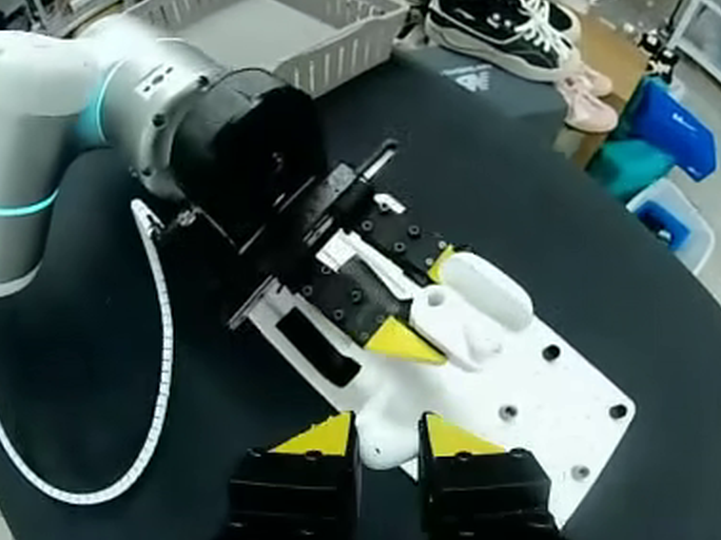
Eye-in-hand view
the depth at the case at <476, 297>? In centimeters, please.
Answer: About 17.8 cm from the camera.
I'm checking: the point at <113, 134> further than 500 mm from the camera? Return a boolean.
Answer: false
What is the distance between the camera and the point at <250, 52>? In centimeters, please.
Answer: 47.4 cm or so.
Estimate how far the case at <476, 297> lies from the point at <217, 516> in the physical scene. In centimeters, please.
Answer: ~24.5 cm
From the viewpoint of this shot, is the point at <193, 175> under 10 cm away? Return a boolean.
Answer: false
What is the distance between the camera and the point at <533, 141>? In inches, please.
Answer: 15.8 in from the camera.
